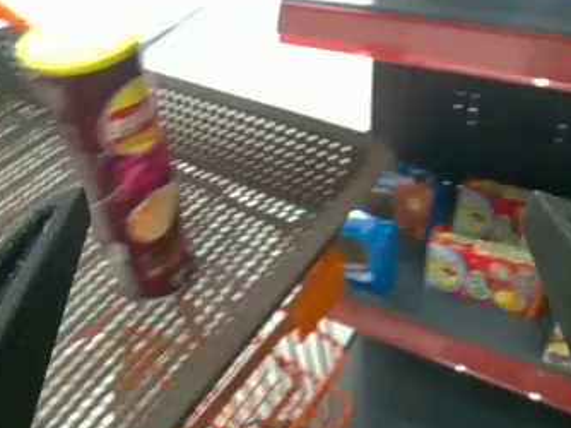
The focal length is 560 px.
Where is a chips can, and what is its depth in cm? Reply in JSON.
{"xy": [125, 165], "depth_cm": 32.5}
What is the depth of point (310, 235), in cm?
38.7
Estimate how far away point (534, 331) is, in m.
0.69
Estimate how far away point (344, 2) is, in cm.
49.2
